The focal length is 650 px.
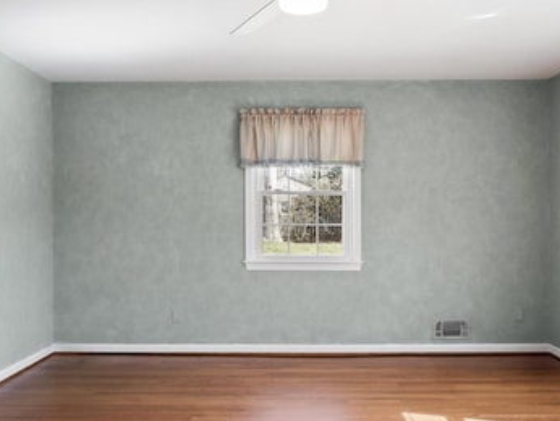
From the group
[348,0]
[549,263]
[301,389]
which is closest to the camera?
[348,0]

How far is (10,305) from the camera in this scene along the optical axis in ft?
16.9

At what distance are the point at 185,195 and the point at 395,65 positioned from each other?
2205 millimetres

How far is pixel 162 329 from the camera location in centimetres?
600

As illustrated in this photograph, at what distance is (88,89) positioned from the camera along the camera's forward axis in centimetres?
606

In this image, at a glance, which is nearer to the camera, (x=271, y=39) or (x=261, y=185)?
(x=271, y=39)

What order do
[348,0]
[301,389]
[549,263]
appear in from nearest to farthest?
1. [348,0]
2. [301,389]
3. [549,263]

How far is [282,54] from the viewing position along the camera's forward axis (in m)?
5.06

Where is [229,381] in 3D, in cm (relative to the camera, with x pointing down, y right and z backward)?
(131, -39, -492)

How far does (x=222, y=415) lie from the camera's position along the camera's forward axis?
13.3 ft

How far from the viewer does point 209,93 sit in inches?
237

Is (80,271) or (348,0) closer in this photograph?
(348,0)

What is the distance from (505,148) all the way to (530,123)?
321mm

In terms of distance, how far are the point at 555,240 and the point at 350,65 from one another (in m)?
2.43

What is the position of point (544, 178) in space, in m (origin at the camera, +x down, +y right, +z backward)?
(-0.29, 2.45, -5.95)

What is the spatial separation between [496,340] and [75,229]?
4.04 meters

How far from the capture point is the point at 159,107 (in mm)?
6027

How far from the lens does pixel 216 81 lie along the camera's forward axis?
19.7 ft

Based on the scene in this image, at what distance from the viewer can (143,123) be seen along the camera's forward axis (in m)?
6.02

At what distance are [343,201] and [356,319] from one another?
1.10 m

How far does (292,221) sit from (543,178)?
92.7 inches

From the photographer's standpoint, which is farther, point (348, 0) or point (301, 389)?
point (301, 389)

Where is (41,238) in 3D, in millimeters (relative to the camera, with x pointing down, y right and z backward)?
(256, -2129, -5799)
